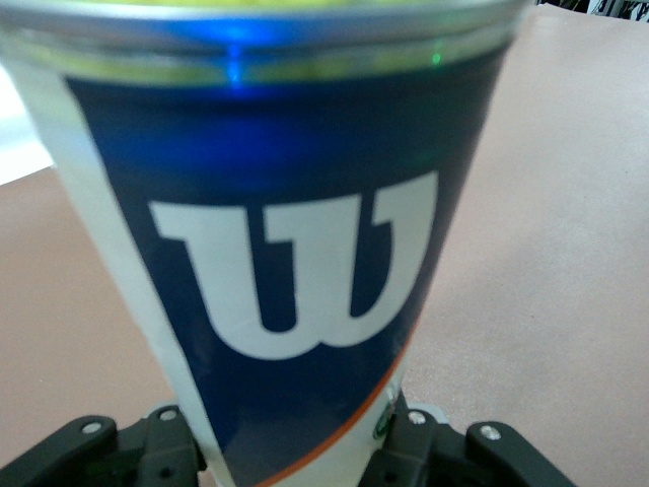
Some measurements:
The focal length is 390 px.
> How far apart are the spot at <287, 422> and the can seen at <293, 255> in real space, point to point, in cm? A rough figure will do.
4 centimeters.
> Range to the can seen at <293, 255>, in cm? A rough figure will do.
7 centimeters.
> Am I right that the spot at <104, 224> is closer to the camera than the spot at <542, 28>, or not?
Yes.
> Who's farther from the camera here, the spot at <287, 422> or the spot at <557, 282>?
The spot at <557, 282>.
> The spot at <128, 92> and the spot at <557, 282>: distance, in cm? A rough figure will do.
31 centimeters.
